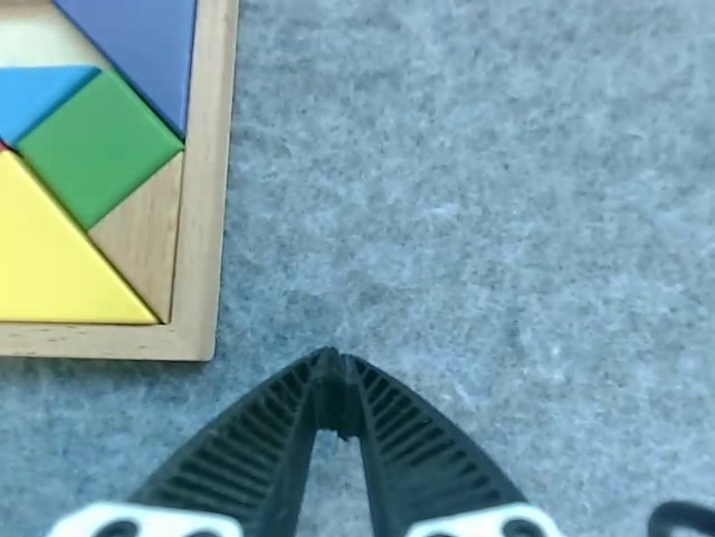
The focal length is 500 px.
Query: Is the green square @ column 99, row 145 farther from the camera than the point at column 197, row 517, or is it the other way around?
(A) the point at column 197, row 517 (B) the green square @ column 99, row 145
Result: (B) the green square @ column 99, row 145
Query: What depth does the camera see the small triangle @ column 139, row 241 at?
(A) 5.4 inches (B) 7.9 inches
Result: (A) 5.4 inches
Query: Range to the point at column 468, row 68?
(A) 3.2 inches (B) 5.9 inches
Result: (B) 5.9 inches
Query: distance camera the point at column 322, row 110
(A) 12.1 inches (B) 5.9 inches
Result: (B) 5.9 inches
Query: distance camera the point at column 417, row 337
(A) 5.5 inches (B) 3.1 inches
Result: (A) 5.5 inches
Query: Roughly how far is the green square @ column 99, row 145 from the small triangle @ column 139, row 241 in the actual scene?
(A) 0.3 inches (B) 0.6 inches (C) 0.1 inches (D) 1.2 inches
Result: (D) 1.2 inches
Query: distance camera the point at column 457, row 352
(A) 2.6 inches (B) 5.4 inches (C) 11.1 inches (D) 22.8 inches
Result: (B) 5.4 inches
